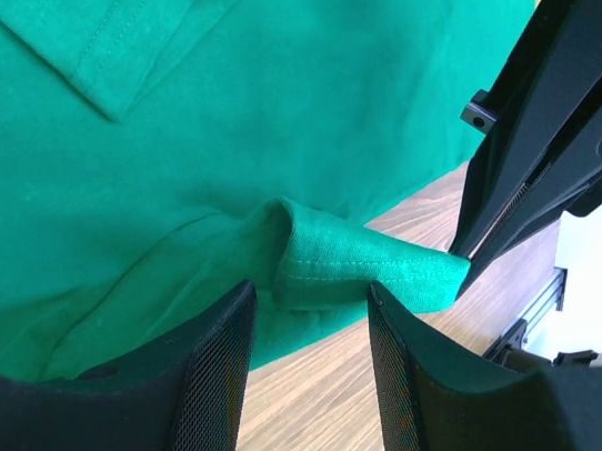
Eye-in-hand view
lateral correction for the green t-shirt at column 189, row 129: left
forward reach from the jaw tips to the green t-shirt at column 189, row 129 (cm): 7.4
